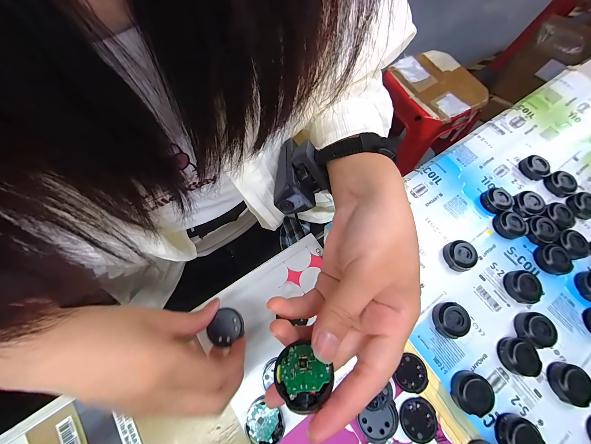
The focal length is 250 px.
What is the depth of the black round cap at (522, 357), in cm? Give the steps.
Edge pixels: (498, 357), (539, 357)
Actual span ≈ 3.6 cm
Apparent span = 539 - 498 = 41 px
Depth = focal length · actual span / apparent span = 250 · 3.6 / 41 = 22.0 cm
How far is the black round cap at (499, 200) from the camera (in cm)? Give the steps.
Edge pixels: (479, 200), (513, 200)
Actual span ≈ 3.9 cm
Apparent span = 513 - 479 = 34 px
Depth = focal length · actual span / apparent span = 250 · 3.9 / 34 = 28.7 cm
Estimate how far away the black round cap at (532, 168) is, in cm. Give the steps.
Edge pixels: (518, 167), (550, 167)
Actual span ≈ 3.9 cm
Apparent span = 550 - 518 = 32 px
Depth = focal length · actual span / apparent span = 250 · 3.9 / 32 = 30.5 cm
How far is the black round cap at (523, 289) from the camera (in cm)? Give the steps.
Edge pixels: (503, 286), (542, 286)
Actual span ≈ 3.8 cm
Apparent span = 542 - 503 = 39 px
Depth = focal length · actual span / apparent span = 250 · 3.8 / 39 = 24.4 cm
